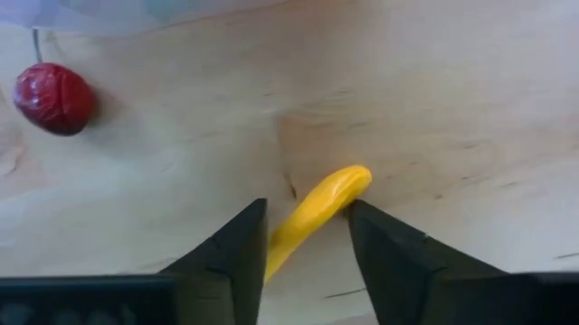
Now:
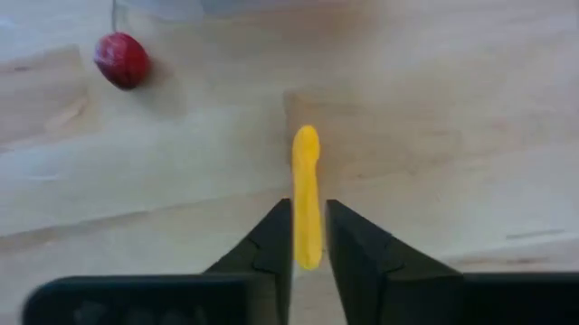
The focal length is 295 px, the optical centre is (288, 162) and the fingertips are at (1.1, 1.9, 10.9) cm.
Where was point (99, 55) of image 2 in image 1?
[21, 98]
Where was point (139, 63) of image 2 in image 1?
[78, 99]
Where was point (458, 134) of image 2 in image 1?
[492, 146]
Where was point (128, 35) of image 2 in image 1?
[57, 65]
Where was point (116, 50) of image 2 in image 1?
[42, 89]
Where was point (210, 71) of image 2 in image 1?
[172, 96]
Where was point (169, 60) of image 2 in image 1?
[116, 87]
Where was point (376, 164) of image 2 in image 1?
[395, 190]
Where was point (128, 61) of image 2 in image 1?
[62, 101]
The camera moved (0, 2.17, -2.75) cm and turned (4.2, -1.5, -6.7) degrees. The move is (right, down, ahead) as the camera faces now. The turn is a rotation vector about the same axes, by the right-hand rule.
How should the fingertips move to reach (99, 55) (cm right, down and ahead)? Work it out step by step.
Same point in image 1: (21, 98)
Lens distortion: small
Without the rotation = (21, 98) rotated by (-4.2, 1.5, 6.7) degrees = (47, 93)
Parallax in x = 47 - 99 = -52 px
Pixels from centre = 47 - 288 = -241 px
Depth = (focal length * move right - pixels from centre * move ahead) / parallax = (295 * 0 - (-241) * (-2.75)) / (-52) = (0 - 662.75) / (-52) = -662.75 / (-52) = 12.7 cm
Right of the camera = (x - centre x) * depth / focal length = (99 - 288) * 12.7 / 295 = -8.1 cm
Down from the camera = (y - centre y) * depth / focal length = (55 - 162) * 12.7 / 295 = -4.6 cm
Offset = (right, down, depth) - fingertips = (-8.1, -4.6, 12.7) - (1.1, 1.9, 10.9) = (-9.2, -6.5, 1.8) cm
Would the fingertips close on that exact spot? no
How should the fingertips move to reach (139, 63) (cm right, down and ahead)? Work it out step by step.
Same point in image 1: (78, 99)
Lens distortion: small
Without the rotation = (78, 99) rotated by (-4.2, 1.5, 6.7) degrees = (100, 99)
Parallax in x = 100 - 139 = -39 px
Pixels from centre = 100 - 288 = -188 px
Depth = (focal length * move right - pixels from centre * move ahead) / parallax = (295 * 0 - (-188) * (-2.75)) / (-39) = (0 - 517) / (-39) = -517 / (-39) = 13.3 cm
Right of the camera = (x - centre x) * depth / focal length = (139 - 288) * 13.3 / 295 = -6.7 cm
Down from the camera = (y - centre y) * depth / focal length = (63 - 162) * 13.3 / 295 = -4.5 cm
Offset = (right, down, depth) - fingertips = (-6.7, -4.5, 13.3) - (1.1, 1.9, 10.9) = (-7.8, -6.4, 2.4) cm
Would the fingertips close on that exact spot? no
